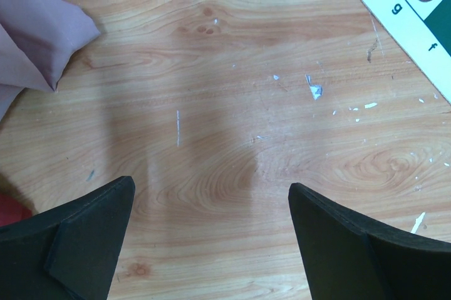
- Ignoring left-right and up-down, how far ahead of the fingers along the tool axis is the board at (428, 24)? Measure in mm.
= 101
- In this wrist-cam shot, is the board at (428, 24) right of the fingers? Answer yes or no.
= yes
